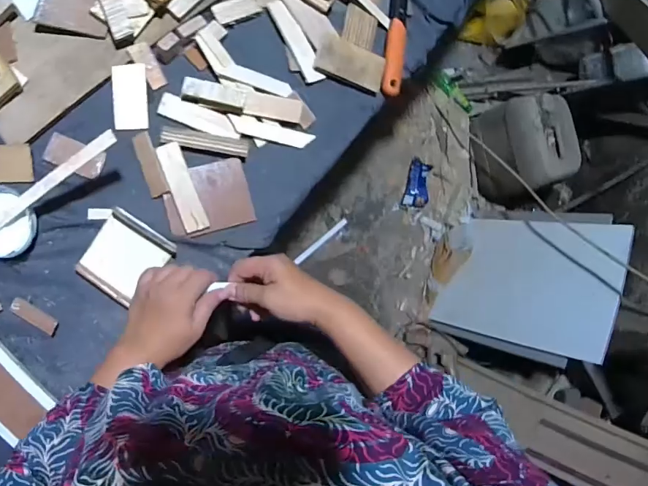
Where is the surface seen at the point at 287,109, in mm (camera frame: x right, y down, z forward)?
(-48, -183, 596)

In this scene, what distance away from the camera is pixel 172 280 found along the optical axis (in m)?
0.43

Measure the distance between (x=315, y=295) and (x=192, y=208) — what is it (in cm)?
21.2

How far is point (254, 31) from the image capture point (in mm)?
599

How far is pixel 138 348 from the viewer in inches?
15.45

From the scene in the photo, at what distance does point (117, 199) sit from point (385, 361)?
0.38 metres

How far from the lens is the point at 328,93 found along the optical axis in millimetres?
638

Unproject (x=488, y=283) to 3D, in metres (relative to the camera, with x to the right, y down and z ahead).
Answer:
(0.521, 0.138, 1.348)

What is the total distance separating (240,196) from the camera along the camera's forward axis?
1.913 feet

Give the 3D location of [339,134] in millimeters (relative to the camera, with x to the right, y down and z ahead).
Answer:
(25, -157, 643)

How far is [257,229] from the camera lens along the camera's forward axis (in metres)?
0.59

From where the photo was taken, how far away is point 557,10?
159.8 centimetres

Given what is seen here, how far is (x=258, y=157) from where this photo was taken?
1.957 ft

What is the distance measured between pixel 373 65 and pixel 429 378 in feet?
1.52

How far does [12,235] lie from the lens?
1.482 feet

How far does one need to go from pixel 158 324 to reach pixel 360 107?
0.43m
